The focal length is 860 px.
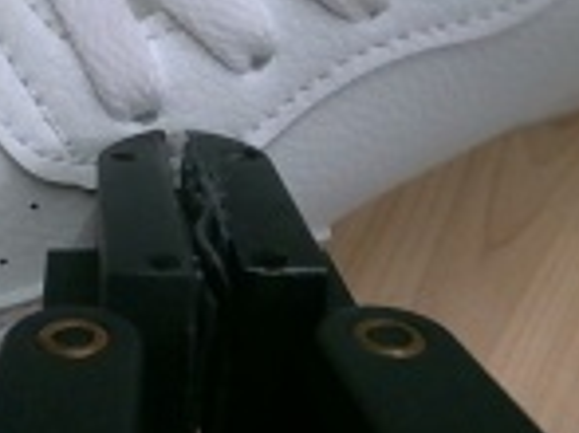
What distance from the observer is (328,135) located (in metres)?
0.140

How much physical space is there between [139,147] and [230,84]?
2.3cm

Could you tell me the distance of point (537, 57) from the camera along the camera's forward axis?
0.538 ft

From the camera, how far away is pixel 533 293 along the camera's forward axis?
0.708 feet

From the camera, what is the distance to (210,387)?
87mm

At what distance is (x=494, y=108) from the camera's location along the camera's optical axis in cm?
16.7

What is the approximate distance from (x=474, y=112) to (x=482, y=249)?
0.057 meters

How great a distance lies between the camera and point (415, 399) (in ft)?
0.231

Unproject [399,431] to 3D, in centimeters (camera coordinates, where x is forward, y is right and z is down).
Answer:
(6.6, 0.8, 1.6)

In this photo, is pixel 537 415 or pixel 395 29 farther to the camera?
pixel 537 415

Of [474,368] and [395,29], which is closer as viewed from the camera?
[474,368]

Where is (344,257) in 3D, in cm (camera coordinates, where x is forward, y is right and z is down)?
(19.4, 1.1, 0.9)

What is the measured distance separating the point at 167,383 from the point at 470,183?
0.152 m

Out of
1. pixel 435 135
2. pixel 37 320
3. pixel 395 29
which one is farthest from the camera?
pixel 435 135

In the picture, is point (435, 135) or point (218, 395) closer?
point (218, 395)

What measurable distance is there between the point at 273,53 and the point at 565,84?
0.070 metres

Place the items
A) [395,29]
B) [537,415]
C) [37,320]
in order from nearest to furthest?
1. [37,320]
2. [395,29]
3. [537,415]

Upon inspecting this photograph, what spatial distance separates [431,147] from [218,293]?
86 millimetres

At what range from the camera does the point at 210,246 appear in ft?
0.296

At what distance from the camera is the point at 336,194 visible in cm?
15.2

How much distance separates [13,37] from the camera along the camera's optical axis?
0.378ft

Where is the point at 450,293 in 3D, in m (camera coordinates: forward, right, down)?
(0.205, 0.034, 0.017)

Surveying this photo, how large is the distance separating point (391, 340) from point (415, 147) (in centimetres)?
8.3
